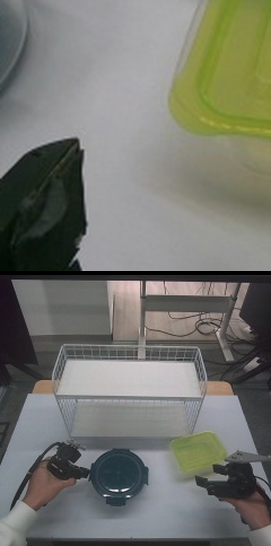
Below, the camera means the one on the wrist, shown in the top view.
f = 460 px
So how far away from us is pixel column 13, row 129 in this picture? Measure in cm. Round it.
25 cm.

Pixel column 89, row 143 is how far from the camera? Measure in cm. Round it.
23 cm.

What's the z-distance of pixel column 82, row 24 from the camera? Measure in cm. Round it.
28 cm.

